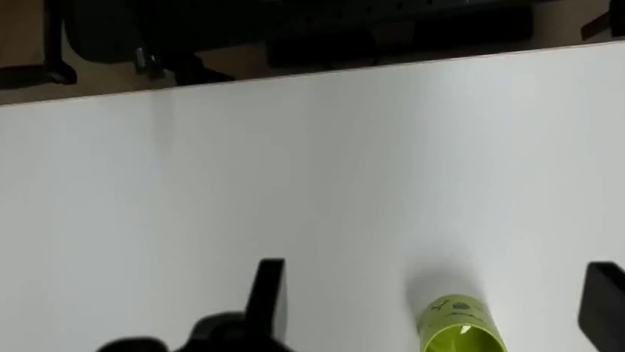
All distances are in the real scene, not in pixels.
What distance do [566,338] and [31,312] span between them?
64.5 cm

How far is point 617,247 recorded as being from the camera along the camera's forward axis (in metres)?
0.58

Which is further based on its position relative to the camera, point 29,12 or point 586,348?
point 29,12

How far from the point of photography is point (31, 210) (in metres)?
0.68

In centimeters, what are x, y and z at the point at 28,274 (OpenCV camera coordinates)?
(-35.2, 12.3, 69.3)

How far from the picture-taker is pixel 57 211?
0.68 m

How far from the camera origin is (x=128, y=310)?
677 mm

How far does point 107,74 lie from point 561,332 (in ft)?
4.38

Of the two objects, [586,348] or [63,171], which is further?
[63,171]

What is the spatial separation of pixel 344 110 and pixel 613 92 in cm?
27.7

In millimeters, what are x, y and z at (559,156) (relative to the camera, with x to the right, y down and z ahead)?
(260, -20, 576)

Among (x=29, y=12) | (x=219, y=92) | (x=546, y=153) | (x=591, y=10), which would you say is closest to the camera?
(x=546, y=153)

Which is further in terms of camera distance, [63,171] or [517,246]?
[63,171]

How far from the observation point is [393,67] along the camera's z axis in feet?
1.95

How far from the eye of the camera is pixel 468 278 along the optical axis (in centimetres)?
60.5

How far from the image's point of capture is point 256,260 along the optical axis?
2.108 ft

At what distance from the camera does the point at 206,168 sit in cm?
63.9

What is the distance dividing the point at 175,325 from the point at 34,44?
126.0 cm

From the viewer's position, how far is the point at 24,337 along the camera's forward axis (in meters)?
0.70

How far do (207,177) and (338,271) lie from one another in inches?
7.30

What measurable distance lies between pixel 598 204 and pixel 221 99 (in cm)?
42.4

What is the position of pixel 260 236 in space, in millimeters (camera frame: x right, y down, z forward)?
(-60, 71, 638)

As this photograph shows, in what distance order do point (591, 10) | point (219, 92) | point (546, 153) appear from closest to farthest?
point (546, 153), point (219, 92), point (591, 10)
